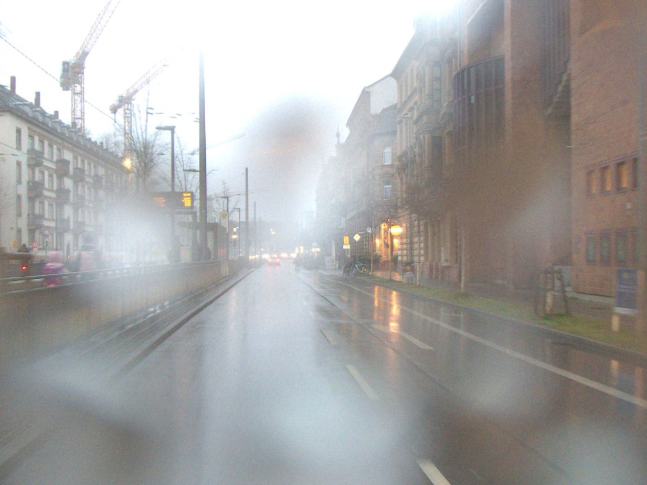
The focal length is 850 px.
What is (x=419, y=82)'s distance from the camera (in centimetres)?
5386

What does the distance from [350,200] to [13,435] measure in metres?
65.2

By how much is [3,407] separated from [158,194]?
23.1 meters

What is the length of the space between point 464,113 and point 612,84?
47.1 feet

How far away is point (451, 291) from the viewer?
35077 mm

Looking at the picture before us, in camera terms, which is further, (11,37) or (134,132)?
(134,132)

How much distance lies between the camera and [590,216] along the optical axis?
2753 cm

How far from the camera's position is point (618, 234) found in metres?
25.3

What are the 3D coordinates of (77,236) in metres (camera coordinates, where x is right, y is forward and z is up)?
(-4.58, 15.57, 0.10)

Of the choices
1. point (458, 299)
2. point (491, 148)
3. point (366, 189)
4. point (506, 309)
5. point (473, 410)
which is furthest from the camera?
point (366, 189)

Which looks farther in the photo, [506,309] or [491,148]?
[491,148]

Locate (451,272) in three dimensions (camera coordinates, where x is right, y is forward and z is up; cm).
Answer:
(723, 4859, -163)

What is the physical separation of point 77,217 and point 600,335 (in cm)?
1034

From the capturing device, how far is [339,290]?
234ft

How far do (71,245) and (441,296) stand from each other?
19.1m

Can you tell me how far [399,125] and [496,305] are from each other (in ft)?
151

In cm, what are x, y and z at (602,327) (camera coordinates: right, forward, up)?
(602, 1872, -176)

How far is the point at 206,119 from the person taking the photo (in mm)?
36418

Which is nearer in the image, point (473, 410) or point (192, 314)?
point (473, 410)

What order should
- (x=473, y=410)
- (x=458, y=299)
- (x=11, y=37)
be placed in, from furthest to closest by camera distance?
(x=458, y=299)
(x=11, y=37)
(x=473, y=410)

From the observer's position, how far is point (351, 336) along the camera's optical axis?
71.2 meters

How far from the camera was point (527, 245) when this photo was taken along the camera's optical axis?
36.5 m

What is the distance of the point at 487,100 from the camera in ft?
125
